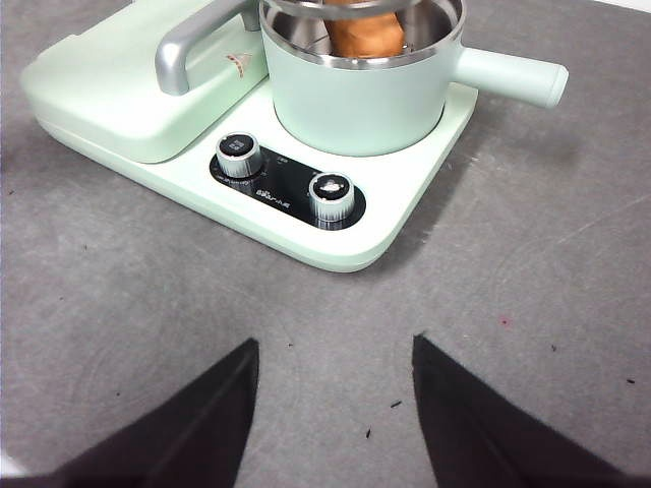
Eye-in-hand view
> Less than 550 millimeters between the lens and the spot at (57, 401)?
Yes
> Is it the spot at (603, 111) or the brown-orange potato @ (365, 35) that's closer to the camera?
The brown-orange potato @ (365, 35), it seems.
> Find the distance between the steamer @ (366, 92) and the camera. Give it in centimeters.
32.7 centimeters.
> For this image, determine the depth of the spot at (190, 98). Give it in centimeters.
Close to 36.9 centimeters.
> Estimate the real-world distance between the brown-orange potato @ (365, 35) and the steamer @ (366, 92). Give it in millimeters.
Approximately 51 millimeters.
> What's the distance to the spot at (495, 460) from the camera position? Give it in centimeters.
The depth is 7.2 centimeters.
